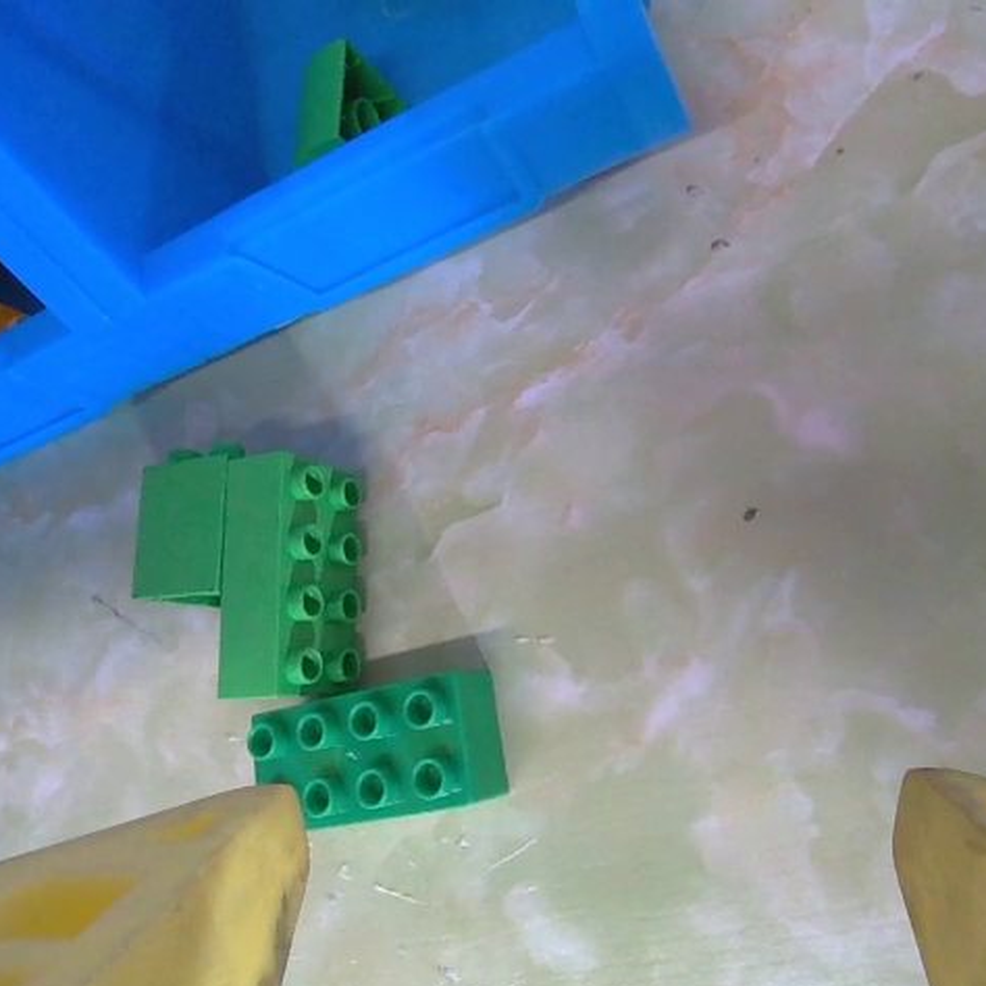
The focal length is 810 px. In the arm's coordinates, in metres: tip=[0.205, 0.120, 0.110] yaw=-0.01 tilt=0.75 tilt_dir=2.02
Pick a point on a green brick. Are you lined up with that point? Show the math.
Green brick: at (414, 747)
Where the gripper would land if lowered straight down: (772, 749)
Offset right in the image ≈ -0.081 m
Offset up in the image ≈ 0.002 m
Image right, in the arm's axes = (cos(yaw), sin(yaw)) = (cos(-0.01), sin(-0.01)) = (1.000, -0.010)
Image up, in the arm's axes = (-sin(yaw), cos(yaw)) = (0.010, 1.000)
Move = offset right · image right + offset up · image up = -0.081 · (1.000, -0.010) + 0.002 · (0.010, 1.000) = (-0.081, 0.003) m
Goal = tip + move = (0.205, 0.120) + (-0.081, 0.003) = (0.124, 0.123) m
Distance to move = √((-0.081)² + 0.003²) = 0.081 m
Lined up (within 0.02 m)? 0.081 ≥ 0.02, so no
